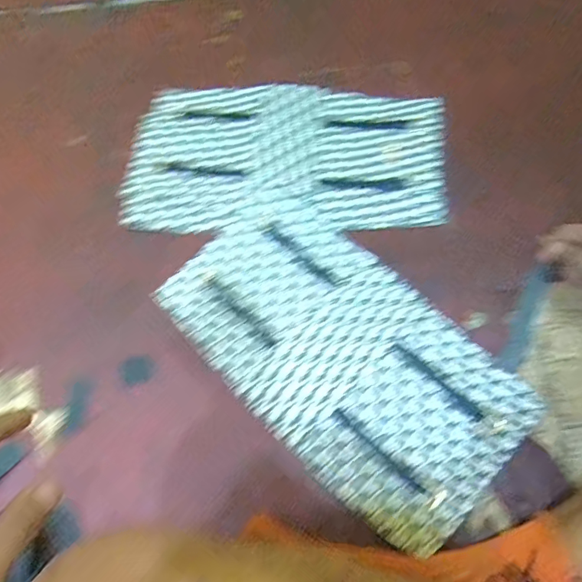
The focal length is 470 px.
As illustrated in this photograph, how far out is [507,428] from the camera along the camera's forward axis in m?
0.500

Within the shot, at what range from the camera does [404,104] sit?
68.2 centimetres

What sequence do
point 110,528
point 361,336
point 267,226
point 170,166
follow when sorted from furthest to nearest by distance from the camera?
point 170,166 → point 267,226 → point 361,336 → point 110,528

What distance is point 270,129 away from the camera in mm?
697

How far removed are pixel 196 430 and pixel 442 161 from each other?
0.475 metres

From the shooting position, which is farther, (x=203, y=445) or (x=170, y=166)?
(x=170, y=166)

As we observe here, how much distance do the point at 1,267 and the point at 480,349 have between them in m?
0.807

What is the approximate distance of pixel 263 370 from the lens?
0.543 m

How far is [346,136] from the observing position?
0.689 m

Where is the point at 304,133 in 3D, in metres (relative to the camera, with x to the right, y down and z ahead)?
(0.021, -0.233, 0.693)

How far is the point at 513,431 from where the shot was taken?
0.499 m

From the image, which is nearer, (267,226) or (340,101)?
(267,226)

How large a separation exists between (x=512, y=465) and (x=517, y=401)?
68 mm

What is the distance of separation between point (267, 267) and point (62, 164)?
454mm

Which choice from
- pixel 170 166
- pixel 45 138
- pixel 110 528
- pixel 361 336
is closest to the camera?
pixel 110 528

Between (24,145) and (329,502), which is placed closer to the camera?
(329,502)

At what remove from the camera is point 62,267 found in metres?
0.873

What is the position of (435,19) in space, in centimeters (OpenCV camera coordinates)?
(21.0, -39.4, 67.9)

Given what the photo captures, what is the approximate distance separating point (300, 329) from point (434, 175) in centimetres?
28.5

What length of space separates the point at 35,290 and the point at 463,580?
817mm

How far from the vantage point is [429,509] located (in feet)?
1.538

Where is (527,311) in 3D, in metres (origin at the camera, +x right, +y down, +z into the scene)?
(0.286, 0.025, 0.566)

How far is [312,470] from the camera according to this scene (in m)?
0.500
